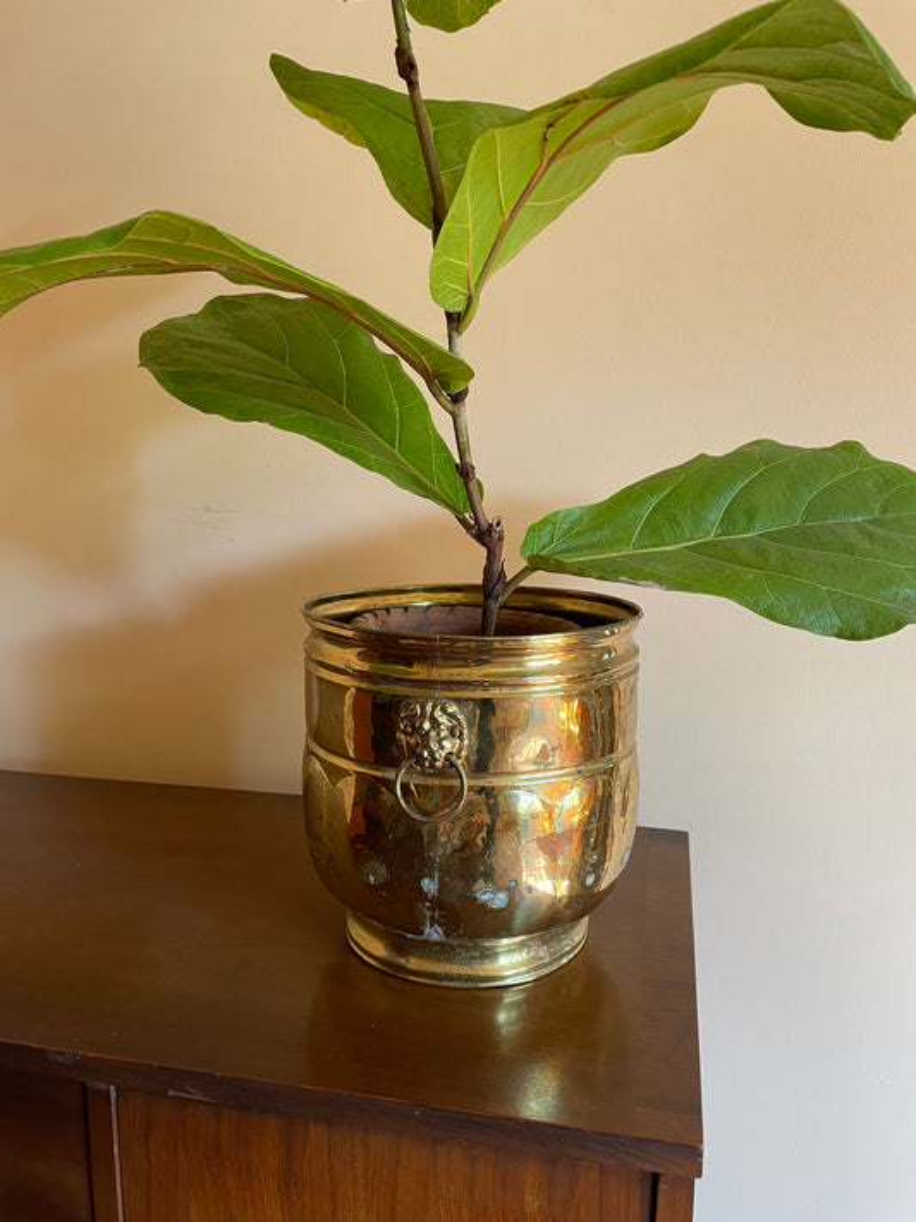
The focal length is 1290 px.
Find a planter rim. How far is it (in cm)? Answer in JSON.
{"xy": [470, 597], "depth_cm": 109.3}
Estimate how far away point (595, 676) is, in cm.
89.9
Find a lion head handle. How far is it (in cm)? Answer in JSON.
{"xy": [432, 733], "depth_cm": 86.5}
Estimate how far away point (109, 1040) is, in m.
0.868
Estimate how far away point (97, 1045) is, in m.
0.863
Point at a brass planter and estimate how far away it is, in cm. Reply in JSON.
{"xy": [468, 775], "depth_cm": 86.5}
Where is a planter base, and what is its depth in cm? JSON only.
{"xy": [466, 954], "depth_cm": 92.7}
